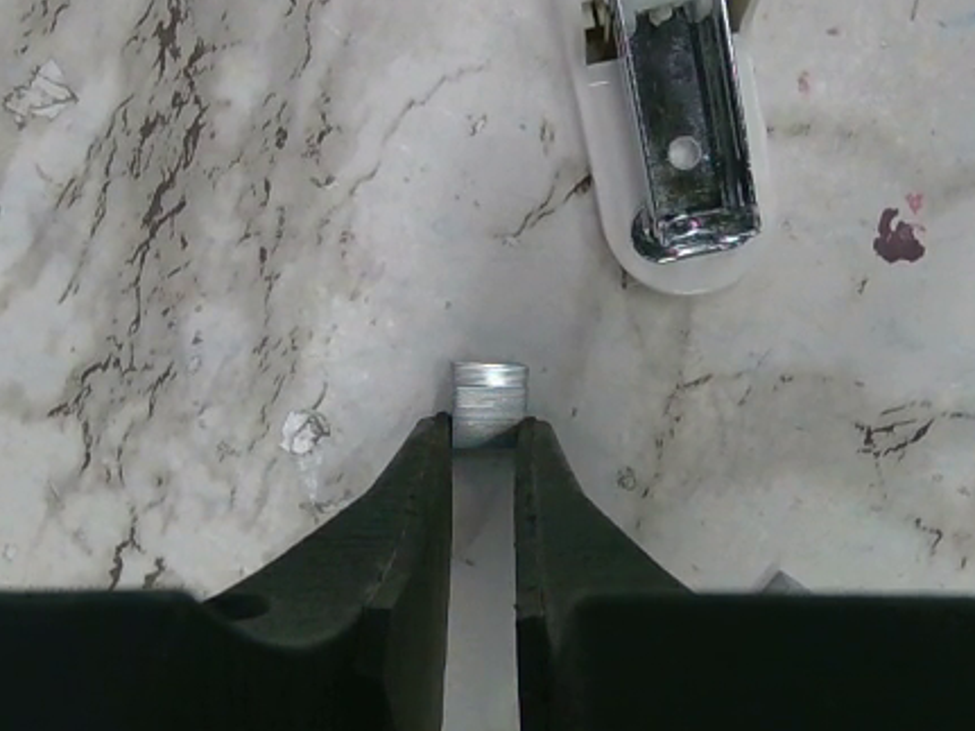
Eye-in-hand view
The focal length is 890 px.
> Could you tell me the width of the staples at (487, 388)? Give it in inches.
Around 0.5in.
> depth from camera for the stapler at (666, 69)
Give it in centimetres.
Around 12.5cm.
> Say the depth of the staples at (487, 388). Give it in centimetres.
Around 14.8cm.
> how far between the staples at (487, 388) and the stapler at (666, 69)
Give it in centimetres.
Around 5.8cm.
